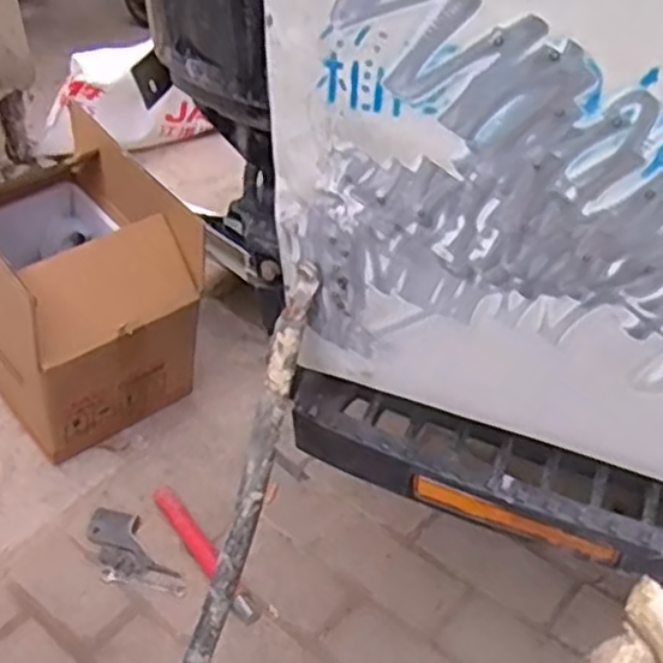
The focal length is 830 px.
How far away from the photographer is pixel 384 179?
50.5 cm

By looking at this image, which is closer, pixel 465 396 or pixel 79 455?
pixel 465 396

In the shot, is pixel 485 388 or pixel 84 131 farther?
pixel 84 131

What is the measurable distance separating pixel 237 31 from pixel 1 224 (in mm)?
884

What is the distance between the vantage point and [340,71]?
0.476m

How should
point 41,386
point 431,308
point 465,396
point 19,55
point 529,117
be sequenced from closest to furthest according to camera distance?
point 529,117 → point 431,308 → point 465,396 → point 41,386 → point 19,55

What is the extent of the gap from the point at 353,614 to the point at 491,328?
604 millimetres

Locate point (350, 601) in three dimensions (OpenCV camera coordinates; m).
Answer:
(0.023, 0.342, 1.040)

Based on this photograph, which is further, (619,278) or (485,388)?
(485,388)

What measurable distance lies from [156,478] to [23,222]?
459 millimetres

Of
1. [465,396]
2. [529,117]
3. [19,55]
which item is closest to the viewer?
[529,117]

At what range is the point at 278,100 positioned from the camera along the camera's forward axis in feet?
1.653

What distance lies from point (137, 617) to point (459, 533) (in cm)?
43.7

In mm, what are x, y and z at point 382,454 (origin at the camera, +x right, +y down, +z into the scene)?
(38, 95, 636)

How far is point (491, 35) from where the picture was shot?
16.79 inches

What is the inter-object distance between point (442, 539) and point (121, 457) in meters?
0.486

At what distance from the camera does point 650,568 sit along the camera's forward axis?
0.572 m

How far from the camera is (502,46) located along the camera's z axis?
16.83 inches

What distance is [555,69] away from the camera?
16.66 inches

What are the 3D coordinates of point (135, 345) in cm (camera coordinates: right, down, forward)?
(-27.1, 1.9, 112.3)

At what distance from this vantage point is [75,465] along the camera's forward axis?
3.912 feet

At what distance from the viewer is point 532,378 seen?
0.568 meters

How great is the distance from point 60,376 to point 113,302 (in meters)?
0.120
